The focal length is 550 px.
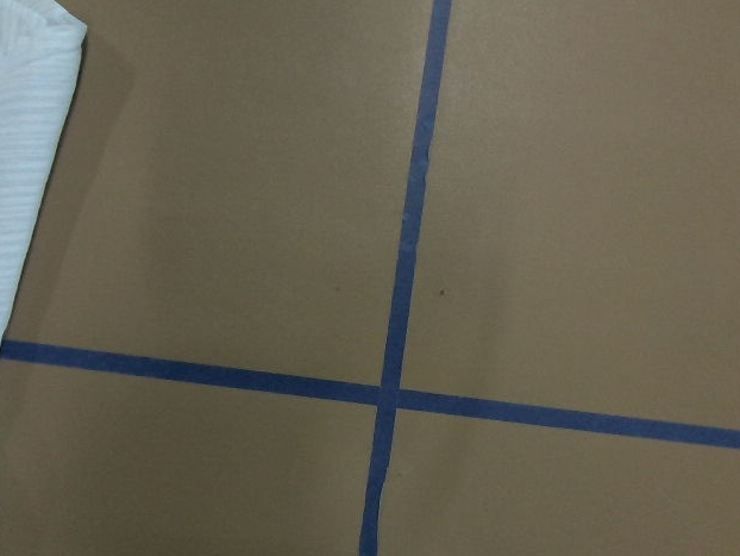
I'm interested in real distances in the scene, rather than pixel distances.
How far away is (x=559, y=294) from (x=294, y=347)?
0.467 feet

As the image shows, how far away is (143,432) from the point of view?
274mm

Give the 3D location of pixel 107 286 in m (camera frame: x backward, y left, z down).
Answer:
(-0.279, 0.132, 0.004)

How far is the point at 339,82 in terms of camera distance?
0.295m

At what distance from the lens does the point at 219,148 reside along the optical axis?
0.288 meters

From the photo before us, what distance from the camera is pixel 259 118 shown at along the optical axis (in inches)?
11.44

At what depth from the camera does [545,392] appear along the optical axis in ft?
0.942

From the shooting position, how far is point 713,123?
30.4 centimetres

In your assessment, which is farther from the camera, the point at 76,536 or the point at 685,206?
the point at 685,206

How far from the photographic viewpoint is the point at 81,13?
0.290m

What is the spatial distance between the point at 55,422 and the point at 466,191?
0.239 metres

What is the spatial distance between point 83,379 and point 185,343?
0.170 feet

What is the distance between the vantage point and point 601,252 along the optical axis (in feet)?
0.967

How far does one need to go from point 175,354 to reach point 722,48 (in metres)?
0.344

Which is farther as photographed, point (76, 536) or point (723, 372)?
point (723, 372)

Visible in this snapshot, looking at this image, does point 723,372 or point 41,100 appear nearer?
point 41,100

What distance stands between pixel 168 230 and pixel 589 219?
222 millimetres

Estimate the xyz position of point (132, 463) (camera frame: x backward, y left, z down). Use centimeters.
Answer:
(-27.2, 11.7, 9.2)

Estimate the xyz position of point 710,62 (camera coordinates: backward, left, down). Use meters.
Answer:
(-0.307, -0.192, -0.122)

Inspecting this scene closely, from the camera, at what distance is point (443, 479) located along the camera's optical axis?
0.280m

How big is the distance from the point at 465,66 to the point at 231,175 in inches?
5.50
